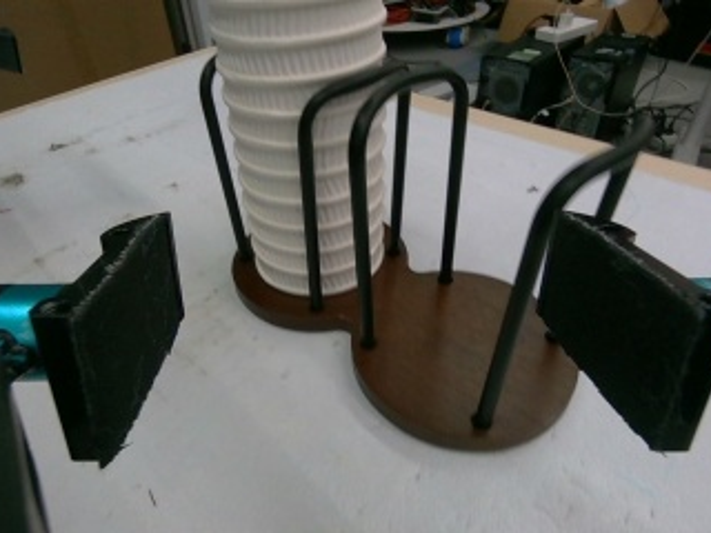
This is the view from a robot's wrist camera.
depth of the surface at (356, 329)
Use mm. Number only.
249

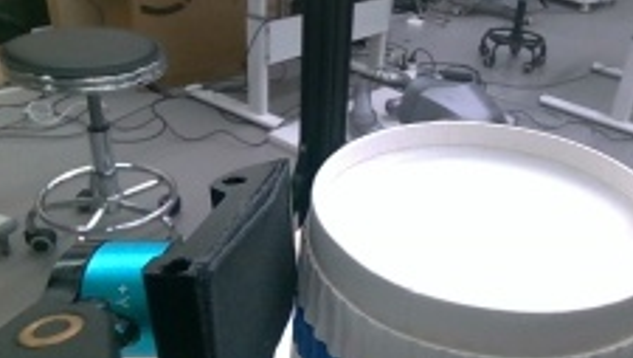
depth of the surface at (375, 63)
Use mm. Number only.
2846

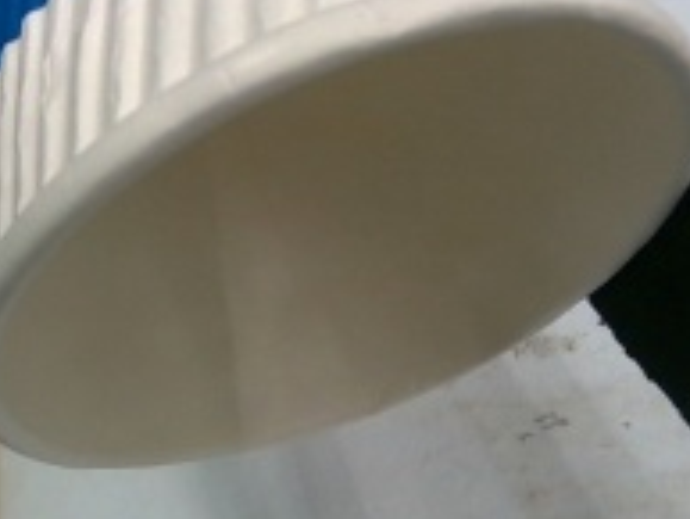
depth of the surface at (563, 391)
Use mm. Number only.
251

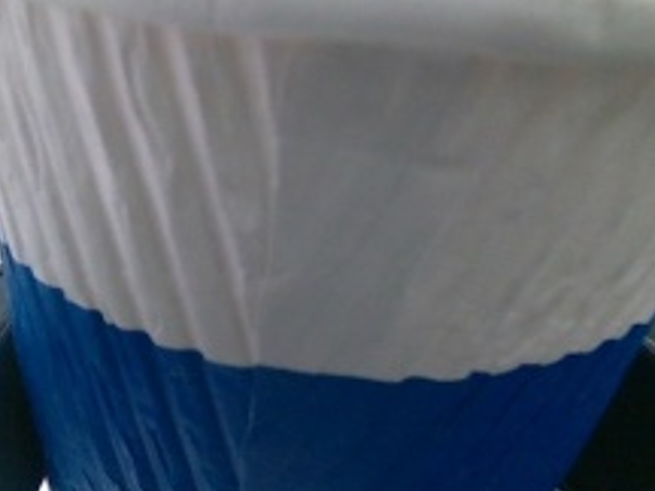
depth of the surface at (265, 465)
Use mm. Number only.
59

